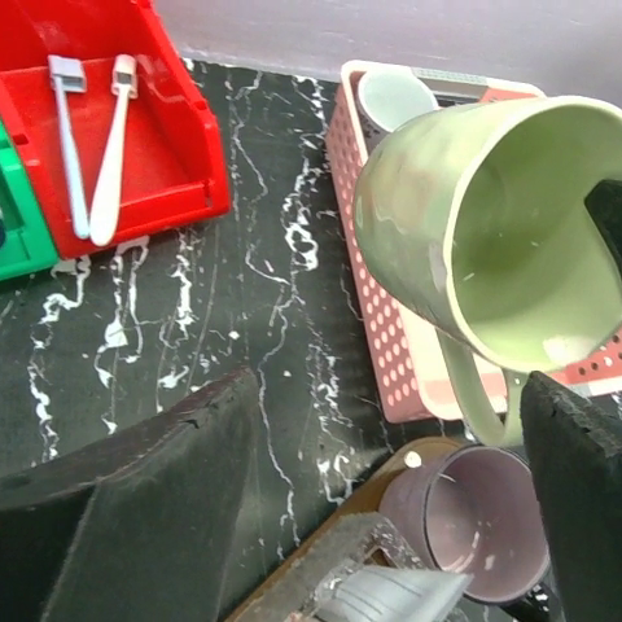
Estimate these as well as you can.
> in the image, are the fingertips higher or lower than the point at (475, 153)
lower
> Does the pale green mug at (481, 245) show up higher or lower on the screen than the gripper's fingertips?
higher
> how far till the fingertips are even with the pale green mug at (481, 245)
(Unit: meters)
0.092 meters
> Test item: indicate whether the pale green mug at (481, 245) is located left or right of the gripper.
right
